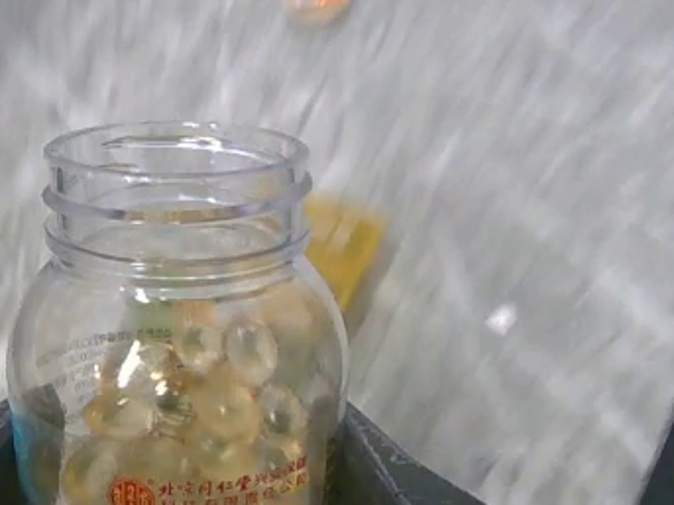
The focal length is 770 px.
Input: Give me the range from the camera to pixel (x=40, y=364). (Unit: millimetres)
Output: 101 millimetres
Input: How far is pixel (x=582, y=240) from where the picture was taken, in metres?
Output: 0.355 metres
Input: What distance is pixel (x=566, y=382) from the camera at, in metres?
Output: 0.322 metres
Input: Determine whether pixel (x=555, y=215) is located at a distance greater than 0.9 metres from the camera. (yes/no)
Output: No
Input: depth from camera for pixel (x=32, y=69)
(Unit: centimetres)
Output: 42.1 centimetres
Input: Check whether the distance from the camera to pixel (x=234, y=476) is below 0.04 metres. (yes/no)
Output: No
